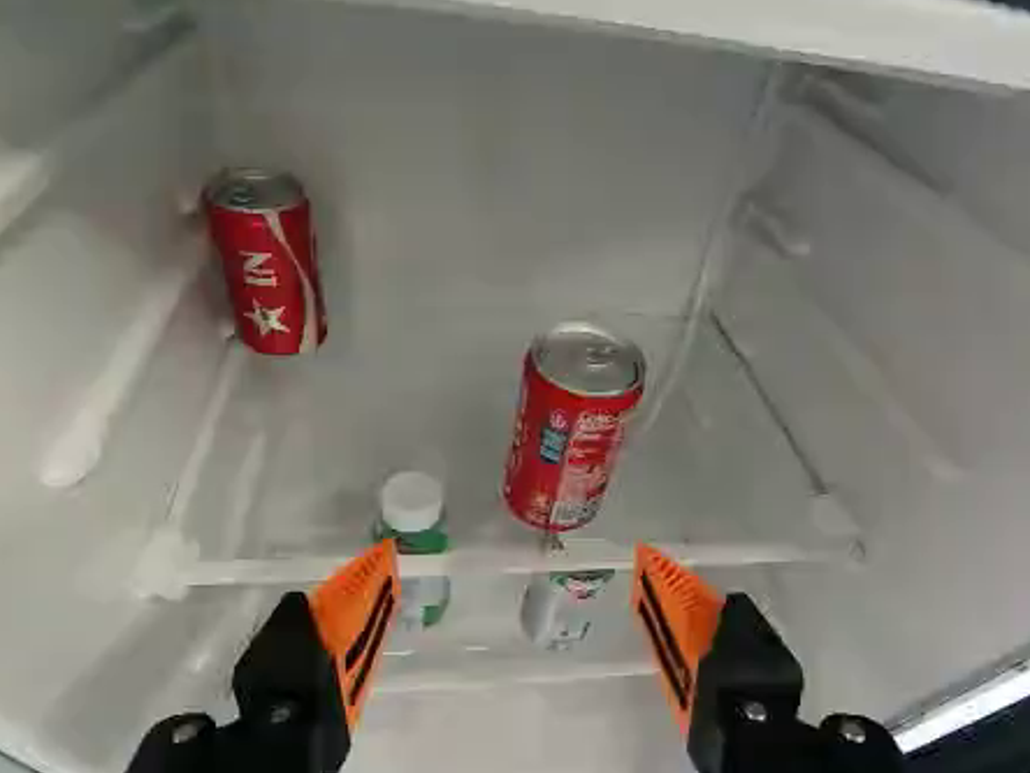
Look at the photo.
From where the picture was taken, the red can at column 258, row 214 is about 31 cm away.
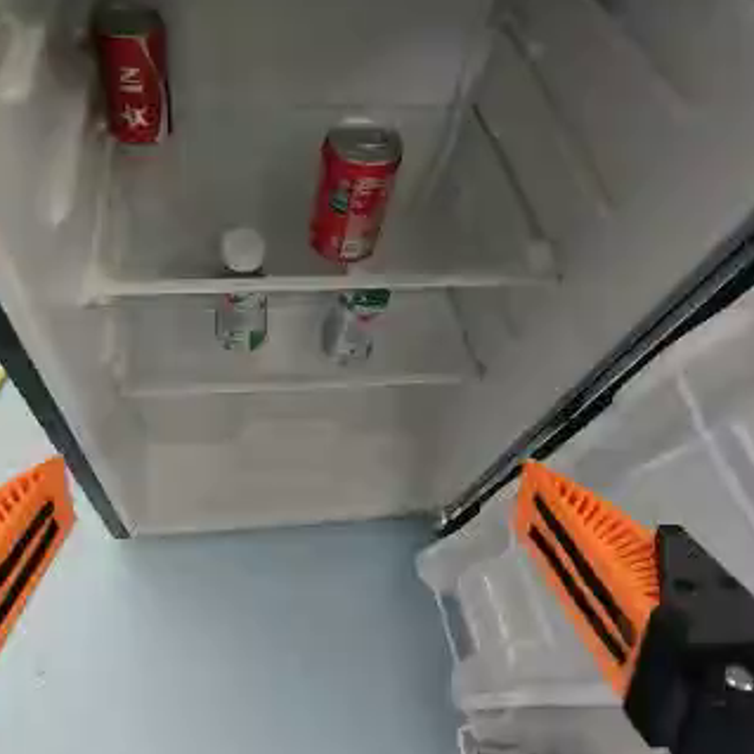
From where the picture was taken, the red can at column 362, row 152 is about 40 cm away.
